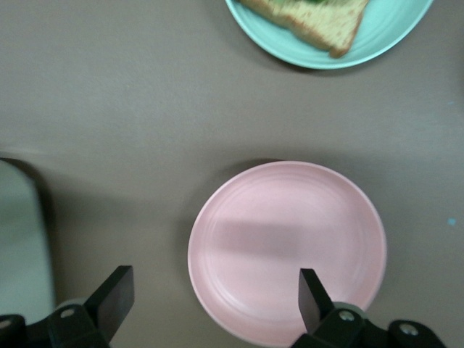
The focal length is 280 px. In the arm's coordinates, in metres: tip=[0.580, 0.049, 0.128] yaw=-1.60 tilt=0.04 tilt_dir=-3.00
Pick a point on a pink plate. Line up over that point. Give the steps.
Pink plate: pixel (283, 217)
Spot straight below the gripper: (223, 221)
Offset right in the image ≈ 0.062 m
Offset up in the image ≈ 0.002 m
Image right, in the arm's axes = (cos(yaw), sin(yaw)) = (cos(-1.60), sin(-1.60)) = (-0.029, -1.000)
Image up, in the arm's axes = (-sin(yaw), cos(yaw)) = (1.000, -0.029)
Move = offset right * image right + offset up * image up = 0.062 * (-0.029, -1.000) + 0.002 * (1.000, -0.029) = (0.000, -0.062) m
New position = tip + move = (0.580, 0.049) + (0.000, -0.062) = (0.580, -0.013) m
Distance to move = sqrt(0.000^2 + (-0.062)^2) = 0.062 m
Lined up to begin with (within 0.02 m)? 0.062 >= 0.02, so no
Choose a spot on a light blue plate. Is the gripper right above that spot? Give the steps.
Light blue plate: pixel (388, 19)
Spot straight below the gripper: (223, 221)
Offset right in the image ≈ 0.160 m
Offset up in the image ≈ 0.194 m
Image right, in the arm's axes = (cos(yaw), sin(yaw)) = (cos(-1.60), sin(-1.60)) = (-0.029, -1.000)
Image up, in the arm's axes = (-sin(yaw), cos(yaw)) = (1.000, -0.029)
Move = offset right * image right + offset up * image up = 0.160 * (-0.029, -1.000) + 0.194 * (1.000, -0.029) = (0.189, -0.166) m
New position = tip + move = (0.580, 0.049) + (0.189, -0.166) = (0.769, -0.117) m
Distance to move = sqrt(0.189^2 + (-0.166)^2) = 0.252 m
Lined up (within 0.02 m)? 0.252 >= 0.02, so no
